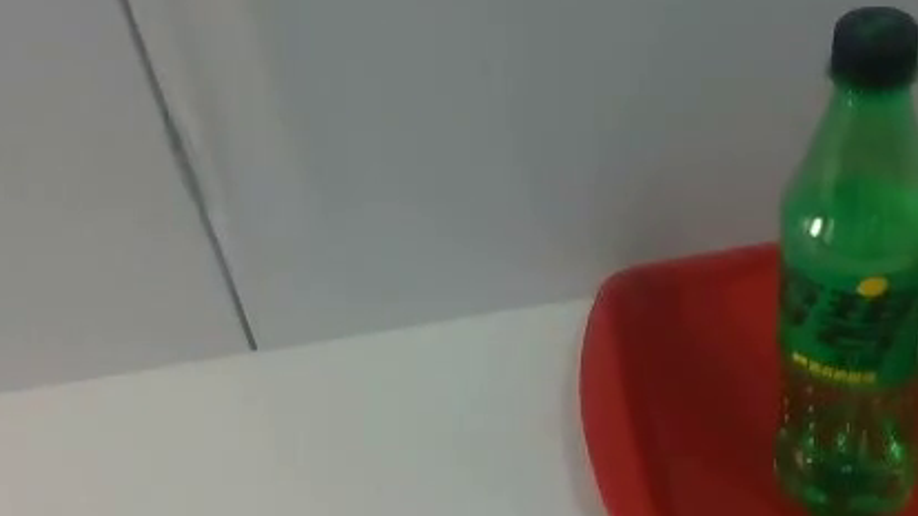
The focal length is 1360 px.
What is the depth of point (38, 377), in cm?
68.3
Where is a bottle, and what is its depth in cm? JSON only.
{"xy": [863, 202], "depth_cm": 48.5}
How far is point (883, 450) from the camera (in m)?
0.573
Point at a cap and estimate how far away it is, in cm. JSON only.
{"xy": [874, 40], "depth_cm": 44.9}
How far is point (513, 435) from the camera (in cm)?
65.1
